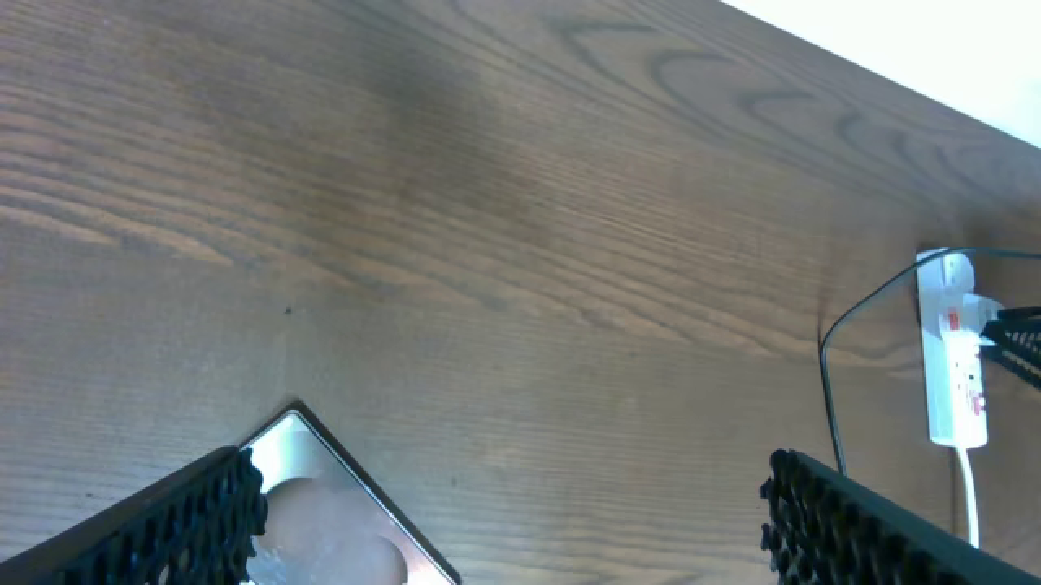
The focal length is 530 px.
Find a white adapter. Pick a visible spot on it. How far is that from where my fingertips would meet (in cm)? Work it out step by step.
Where the fingertips would meet: pixel (519, 480), depth ≈ 9.5 cm
White adapter: pixel (955, 311), depth ≈ 53.8 cm
Forward = object depth − fingertip depth = 53.8 − 9.5 = 44.3 cm
Right of the fingertips ≈ 44.4 cm
Down from the fingertips ≈ -1.5 cm
Straight-line distance = √(forward² + right² + down²) = √(44.3² + 44.4² + (-1.5)²) = 62.7 cm
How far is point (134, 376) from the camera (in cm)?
29.3
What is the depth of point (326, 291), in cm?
34.1
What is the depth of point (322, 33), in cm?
36.7
